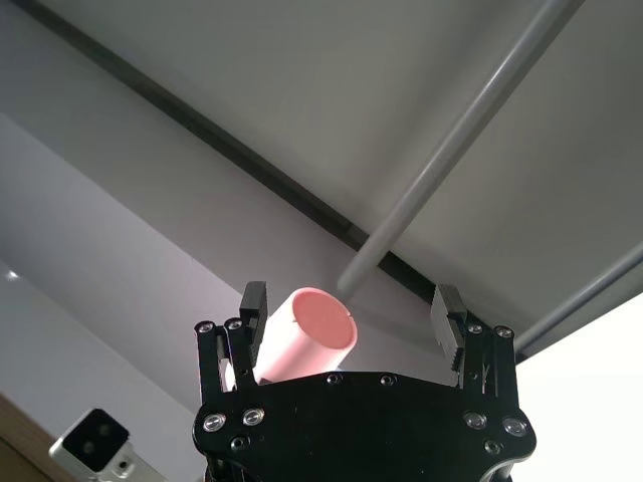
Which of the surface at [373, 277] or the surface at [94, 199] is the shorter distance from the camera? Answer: The surface at [94, 199]
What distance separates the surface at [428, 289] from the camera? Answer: Approx. 108.5 cm
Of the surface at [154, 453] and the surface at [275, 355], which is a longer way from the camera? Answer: The surface at [154, 453]
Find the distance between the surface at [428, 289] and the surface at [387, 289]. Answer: Approx. 13.0 cm
